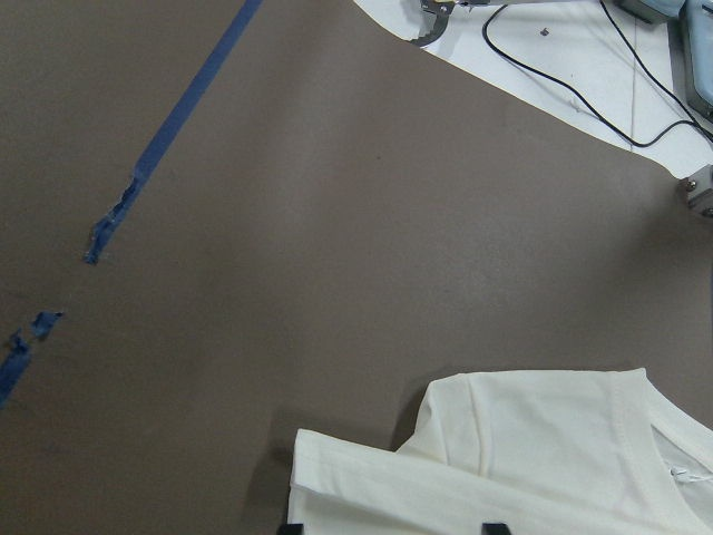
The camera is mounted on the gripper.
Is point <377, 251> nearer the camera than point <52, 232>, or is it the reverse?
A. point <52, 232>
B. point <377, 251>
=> A
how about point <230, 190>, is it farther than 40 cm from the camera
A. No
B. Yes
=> A
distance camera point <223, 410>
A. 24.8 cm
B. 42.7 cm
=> A
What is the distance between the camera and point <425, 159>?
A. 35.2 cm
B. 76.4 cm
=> A
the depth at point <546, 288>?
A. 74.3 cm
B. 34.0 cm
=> B
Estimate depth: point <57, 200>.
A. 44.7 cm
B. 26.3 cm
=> B
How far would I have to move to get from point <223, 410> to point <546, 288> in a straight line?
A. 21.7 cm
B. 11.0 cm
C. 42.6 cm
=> A
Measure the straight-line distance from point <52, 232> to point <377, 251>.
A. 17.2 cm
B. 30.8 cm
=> A
